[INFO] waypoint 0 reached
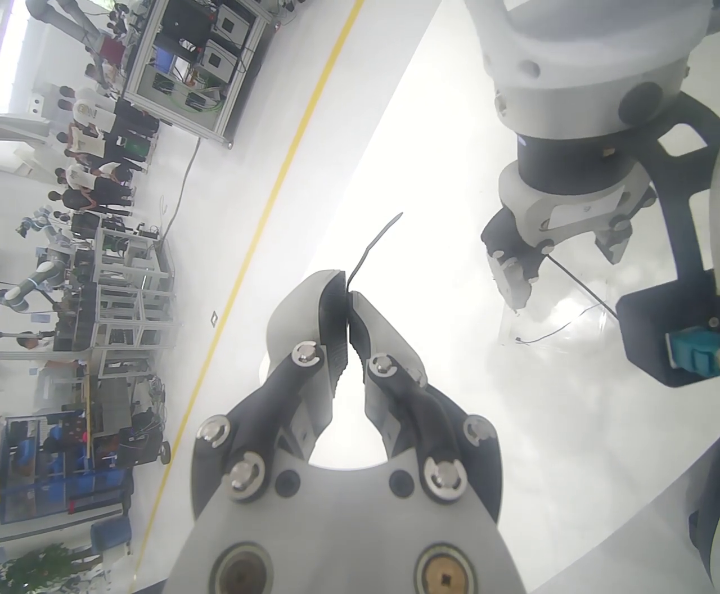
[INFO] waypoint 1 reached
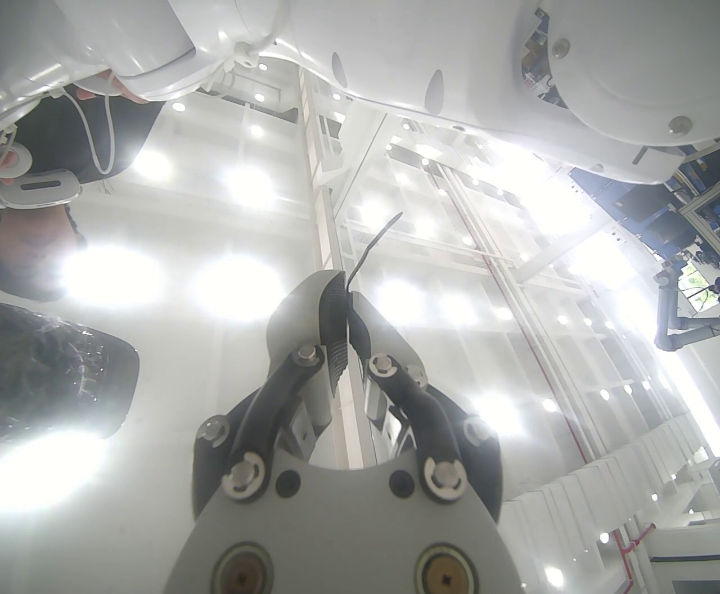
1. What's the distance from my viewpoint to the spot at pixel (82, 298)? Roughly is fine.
Relative to the camera, the spot at pixel (82, 298) sits at a depth of 223 centimetres.
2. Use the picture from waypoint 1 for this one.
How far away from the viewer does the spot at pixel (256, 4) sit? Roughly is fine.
The distance from the camera to the spot at pixel (256, 4) is 22 centimetres.
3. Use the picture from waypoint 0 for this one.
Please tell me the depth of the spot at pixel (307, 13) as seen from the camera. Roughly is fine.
The spot at pixel (307, 13) is at a depth of 207 centimetres.
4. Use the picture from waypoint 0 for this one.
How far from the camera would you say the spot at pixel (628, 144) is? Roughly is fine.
The estimated depth of the spot at pixel (628, 144) from the camera is 10 centimetres.
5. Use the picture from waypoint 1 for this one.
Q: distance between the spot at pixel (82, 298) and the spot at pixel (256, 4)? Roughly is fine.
The spot at pixel (82, 298) and the spot at pixel (256, 4) sit about 303 centimetres from each other.
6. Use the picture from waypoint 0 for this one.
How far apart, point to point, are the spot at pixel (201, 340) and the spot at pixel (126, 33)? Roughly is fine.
As the crow flies, the spot at pixel (201, 340) to the spot at pixel (126, 33) is 278 centimetres.
